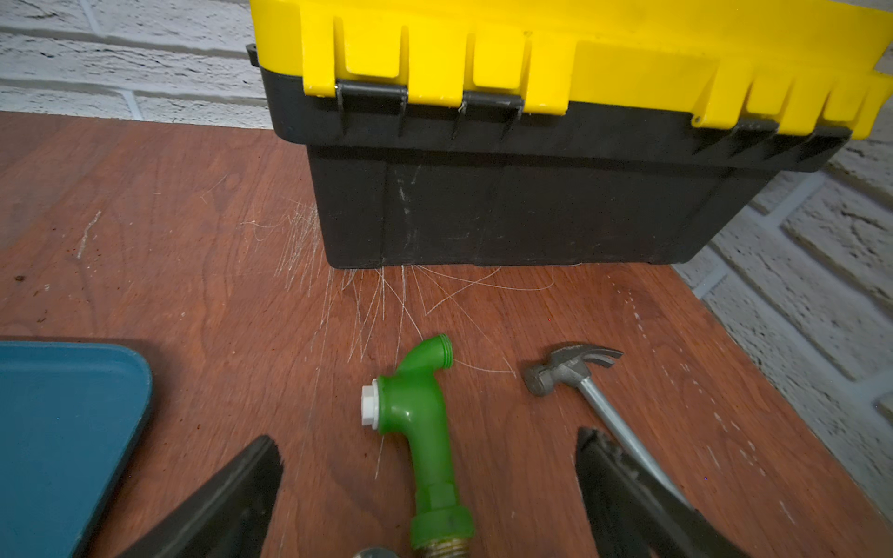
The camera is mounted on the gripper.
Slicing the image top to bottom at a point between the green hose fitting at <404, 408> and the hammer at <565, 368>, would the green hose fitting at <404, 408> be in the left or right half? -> Left.
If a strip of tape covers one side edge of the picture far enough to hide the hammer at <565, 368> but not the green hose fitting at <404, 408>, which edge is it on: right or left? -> Right.
